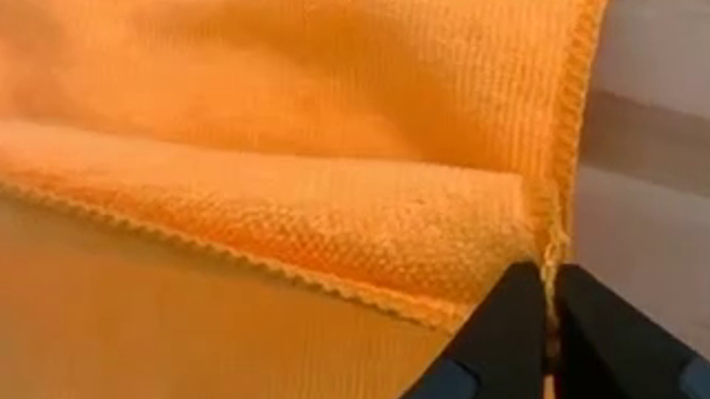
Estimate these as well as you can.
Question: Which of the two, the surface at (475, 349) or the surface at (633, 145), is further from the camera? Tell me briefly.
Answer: It would be the surface at (633, 145).

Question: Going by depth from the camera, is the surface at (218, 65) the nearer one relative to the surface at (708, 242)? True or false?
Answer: False

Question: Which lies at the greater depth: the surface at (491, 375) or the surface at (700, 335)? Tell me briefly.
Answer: The surface at (700, 335) is further.

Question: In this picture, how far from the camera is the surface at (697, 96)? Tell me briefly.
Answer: That's 151 mm.

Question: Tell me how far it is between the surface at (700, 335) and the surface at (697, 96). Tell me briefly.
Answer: They're about 53 mm apart.

